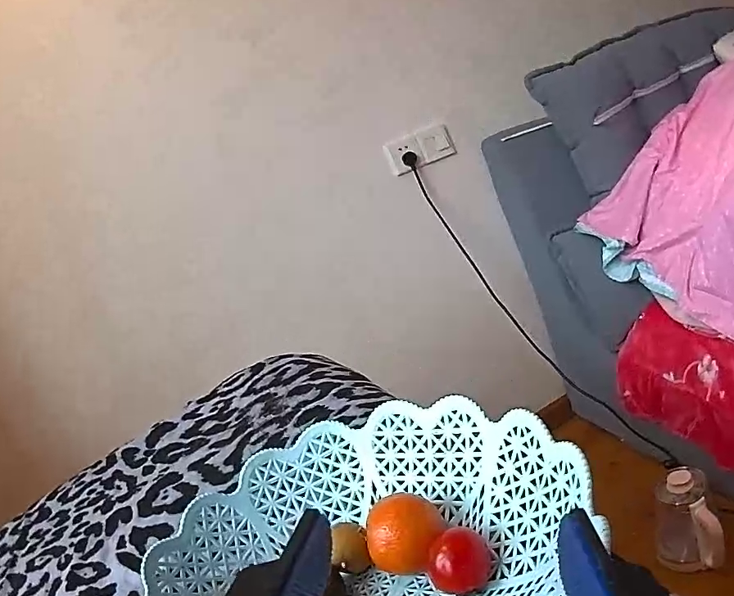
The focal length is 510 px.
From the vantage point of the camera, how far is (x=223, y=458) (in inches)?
16.23

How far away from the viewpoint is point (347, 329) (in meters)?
1.263

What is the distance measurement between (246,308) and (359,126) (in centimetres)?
53.1

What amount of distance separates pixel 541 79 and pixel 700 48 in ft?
2.192

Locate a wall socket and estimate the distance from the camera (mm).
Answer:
(418, 149), 1284 mm

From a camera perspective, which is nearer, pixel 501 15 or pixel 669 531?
pixel 669 531

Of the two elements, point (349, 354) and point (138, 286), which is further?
point (349, 354)

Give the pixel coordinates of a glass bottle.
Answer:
(684, 521)

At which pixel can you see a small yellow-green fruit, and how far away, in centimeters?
(350, 546), 21.8 centimeters

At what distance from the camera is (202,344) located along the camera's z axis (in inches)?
46.77

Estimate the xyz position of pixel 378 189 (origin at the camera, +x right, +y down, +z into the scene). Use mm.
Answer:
(25, -277, 1265)

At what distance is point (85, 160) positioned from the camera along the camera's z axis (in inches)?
42.81

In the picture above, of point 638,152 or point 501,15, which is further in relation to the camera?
point 501,15

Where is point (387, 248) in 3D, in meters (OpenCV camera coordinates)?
(0.051, -0.126, 1.278)

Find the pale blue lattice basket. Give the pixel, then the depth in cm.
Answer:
(463, 448), 23.3 cm

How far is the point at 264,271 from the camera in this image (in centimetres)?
121.2

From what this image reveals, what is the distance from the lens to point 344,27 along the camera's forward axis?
121.3 centimetres

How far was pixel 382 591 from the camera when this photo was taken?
0.672ft

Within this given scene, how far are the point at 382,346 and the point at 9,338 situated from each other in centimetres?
99.6

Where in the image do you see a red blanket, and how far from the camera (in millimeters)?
(717, 399), 789 millimeters

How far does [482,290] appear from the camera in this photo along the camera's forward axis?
1.337 m

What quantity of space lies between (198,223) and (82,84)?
0.518 metres

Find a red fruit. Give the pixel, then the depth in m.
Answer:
[460,560], 0.181 m
